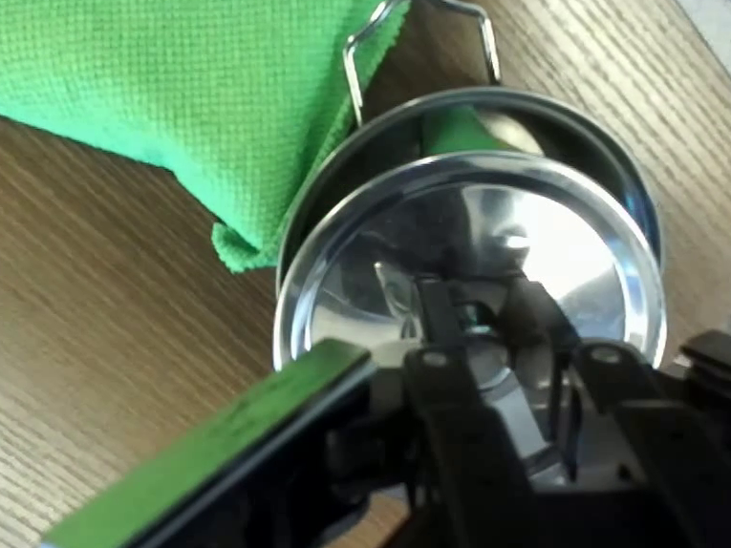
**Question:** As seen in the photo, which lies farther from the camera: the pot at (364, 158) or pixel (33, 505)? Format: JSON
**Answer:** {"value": "pixel (33, 505)"}

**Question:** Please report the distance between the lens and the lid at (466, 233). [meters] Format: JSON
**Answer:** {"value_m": 0.17}

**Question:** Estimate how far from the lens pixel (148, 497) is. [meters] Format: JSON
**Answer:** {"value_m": 0.09}

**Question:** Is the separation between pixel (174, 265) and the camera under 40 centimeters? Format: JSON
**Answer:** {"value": true}

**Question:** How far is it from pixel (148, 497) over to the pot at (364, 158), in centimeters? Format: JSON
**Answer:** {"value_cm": 10}

